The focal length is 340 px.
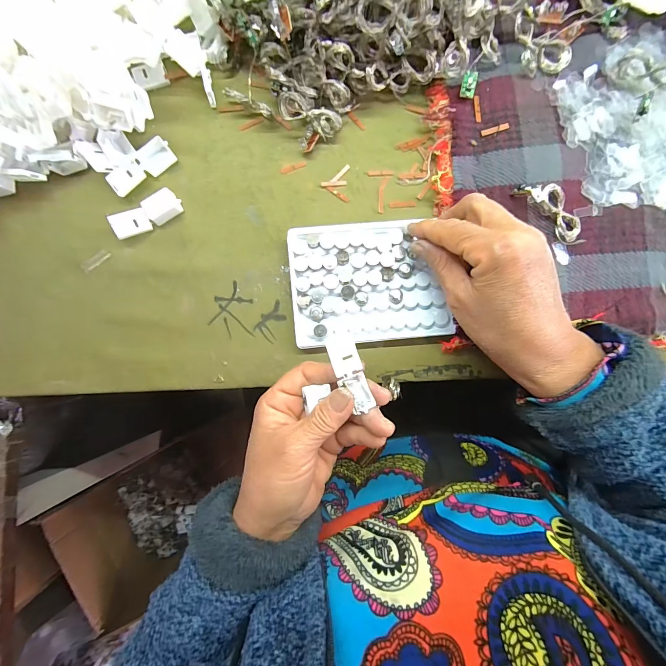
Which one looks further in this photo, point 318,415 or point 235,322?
point 235,322

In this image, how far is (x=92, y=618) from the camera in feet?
2.232

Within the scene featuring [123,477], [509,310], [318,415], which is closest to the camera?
[509,310]

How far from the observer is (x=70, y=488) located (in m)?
0.459

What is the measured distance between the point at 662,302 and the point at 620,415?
0.132 meters

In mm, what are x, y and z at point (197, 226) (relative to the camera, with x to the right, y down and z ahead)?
(-112, -88, 278)

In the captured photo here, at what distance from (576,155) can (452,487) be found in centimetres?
29.7

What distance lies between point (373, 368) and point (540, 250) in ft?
0.461

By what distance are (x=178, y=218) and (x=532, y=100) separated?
12.01 inches

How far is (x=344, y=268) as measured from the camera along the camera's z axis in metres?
0.267

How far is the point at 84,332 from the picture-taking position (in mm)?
270

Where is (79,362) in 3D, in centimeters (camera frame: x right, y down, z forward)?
(-20.3, 2.4, 26.9)

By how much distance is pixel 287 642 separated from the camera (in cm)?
20.3

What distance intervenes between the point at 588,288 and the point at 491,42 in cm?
21.0

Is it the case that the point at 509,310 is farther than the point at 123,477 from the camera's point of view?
No

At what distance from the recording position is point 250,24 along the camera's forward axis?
254 mm

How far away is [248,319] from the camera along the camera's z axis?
276mm

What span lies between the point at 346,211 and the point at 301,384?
149 millimetres

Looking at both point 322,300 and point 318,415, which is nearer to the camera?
point 318,415

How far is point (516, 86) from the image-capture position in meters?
0.275

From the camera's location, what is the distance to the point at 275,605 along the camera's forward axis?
0.729 ft

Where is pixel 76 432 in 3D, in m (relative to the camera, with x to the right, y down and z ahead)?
(-0.660, 0.256, 0.866)

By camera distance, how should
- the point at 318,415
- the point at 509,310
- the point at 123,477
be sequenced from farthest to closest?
the point at 123,477
the point at 318,415
the point at 509,310
